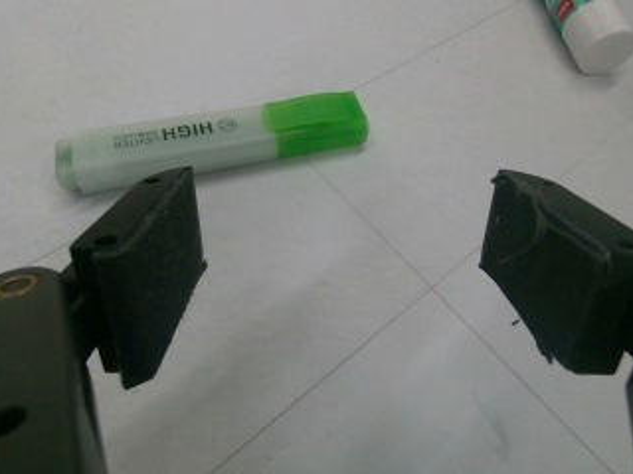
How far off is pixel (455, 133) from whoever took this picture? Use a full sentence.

Pixel (455, 133) has a depth from the camera of 7.6 in.

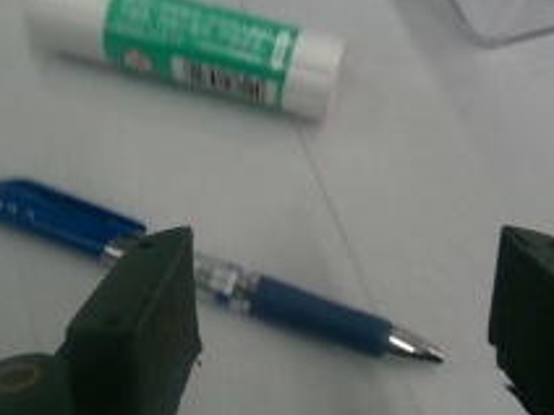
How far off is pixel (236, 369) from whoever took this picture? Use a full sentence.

Pixel (236, 369) has a depth from the camera of 6.1 in.

